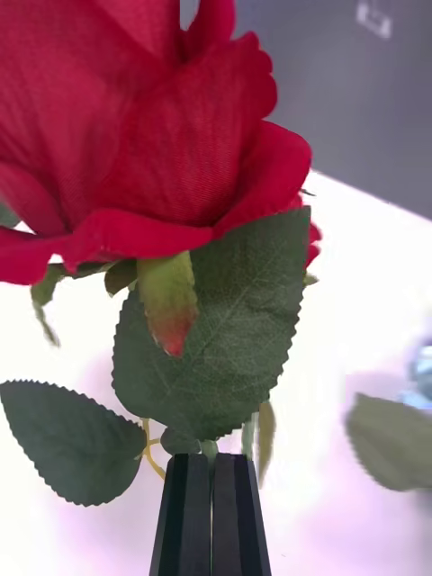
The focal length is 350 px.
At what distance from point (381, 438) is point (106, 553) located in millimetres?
210

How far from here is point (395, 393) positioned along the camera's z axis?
0.315m

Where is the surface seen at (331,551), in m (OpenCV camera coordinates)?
(0.086, 0.193, 0.255)

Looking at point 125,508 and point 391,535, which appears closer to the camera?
point 125,508

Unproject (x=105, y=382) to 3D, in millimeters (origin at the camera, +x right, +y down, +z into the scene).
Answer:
(-72, 63, 235)

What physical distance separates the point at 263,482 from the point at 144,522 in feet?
0.280

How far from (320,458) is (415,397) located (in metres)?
0.114

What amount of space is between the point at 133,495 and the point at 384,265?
11.89 inches

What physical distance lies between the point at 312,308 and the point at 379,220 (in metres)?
0.139

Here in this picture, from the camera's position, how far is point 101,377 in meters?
0.235

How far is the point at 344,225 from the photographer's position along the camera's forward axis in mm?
351

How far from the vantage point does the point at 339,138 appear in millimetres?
645

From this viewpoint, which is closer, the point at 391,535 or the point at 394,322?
the point at 391,535

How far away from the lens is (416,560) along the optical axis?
0.906 ft

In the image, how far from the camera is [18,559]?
19.4 cm

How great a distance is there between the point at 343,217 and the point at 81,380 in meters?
0.282

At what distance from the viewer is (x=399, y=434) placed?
265 mm

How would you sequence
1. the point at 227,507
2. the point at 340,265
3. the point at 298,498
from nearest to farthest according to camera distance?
1. the point at 227,507
2. the point at 298,498
3. the point at 340,265

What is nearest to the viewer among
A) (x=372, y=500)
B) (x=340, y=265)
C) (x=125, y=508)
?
(x=125, y=508)

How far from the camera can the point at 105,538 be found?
0.210 metres

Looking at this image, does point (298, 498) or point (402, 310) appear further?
point (402, 310)

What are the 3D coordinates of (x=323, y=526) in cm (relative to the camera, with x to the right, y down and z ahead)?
(8.1, 17.7, 25.8)

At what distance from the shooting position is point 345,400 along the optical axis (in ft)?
0.968
